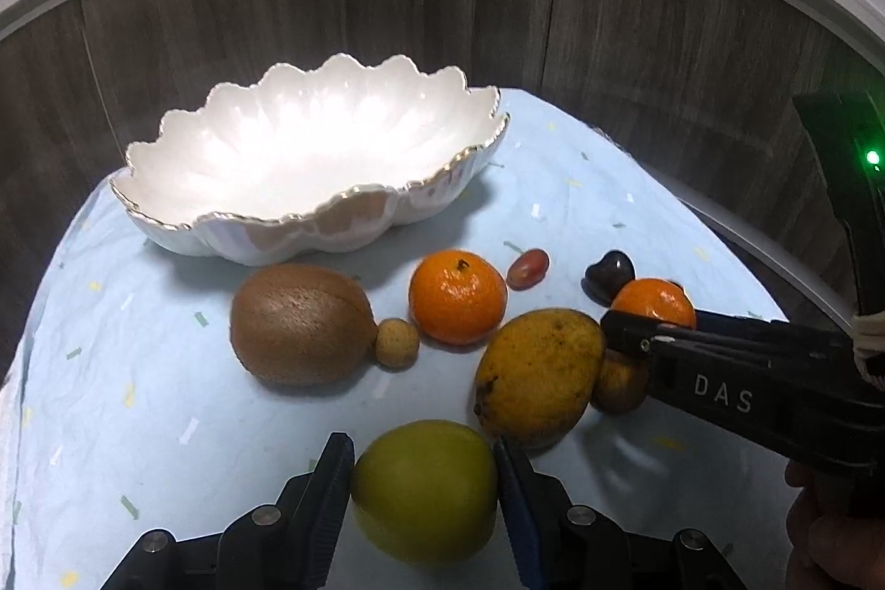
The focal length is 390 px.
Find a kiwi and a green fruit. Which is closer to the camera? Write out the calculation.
Kiwi: pixel (301, 322), depth ≈ 14.4 cm
Green fruit: pixel (425, 480), depth ≈ 9.5 cm
Comparison: 9.5 < 14.4
Closer: green fruit
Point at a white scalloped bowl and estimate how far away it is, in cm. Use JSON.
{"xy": [287, 164], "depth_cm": 29.2}
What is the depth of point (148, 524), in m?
0.126
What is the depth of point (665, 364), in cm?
10.0
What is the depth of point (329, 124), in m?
0.321
